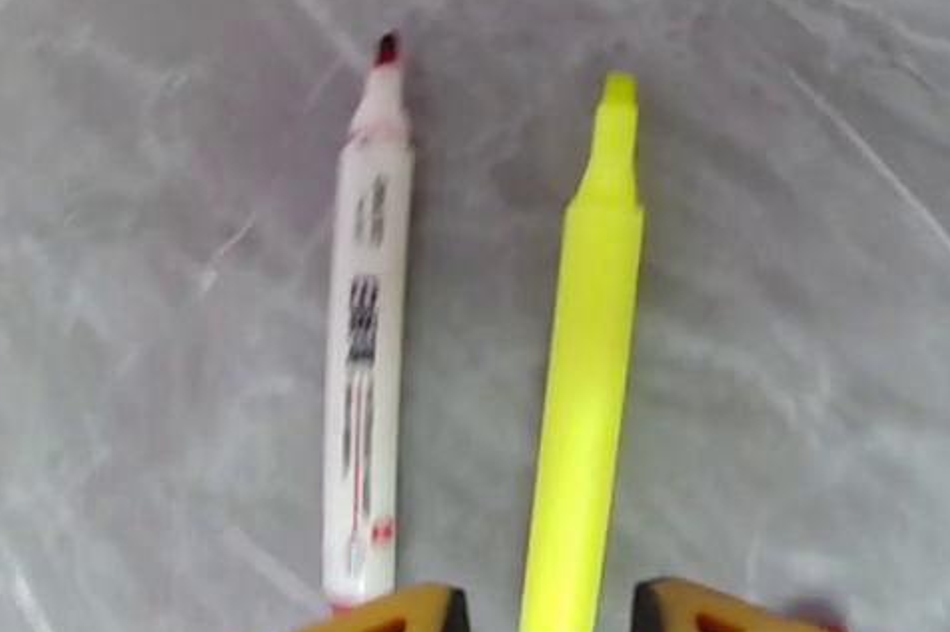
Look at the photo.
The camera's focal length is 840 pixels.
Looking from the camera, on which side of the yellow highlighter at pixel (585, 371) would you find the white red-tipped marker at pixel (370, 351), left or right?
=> Left.
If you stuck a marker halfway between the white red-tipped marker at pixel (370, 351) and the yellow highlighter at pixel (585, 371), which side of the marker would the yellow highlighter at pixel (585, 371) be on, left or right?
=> Right.
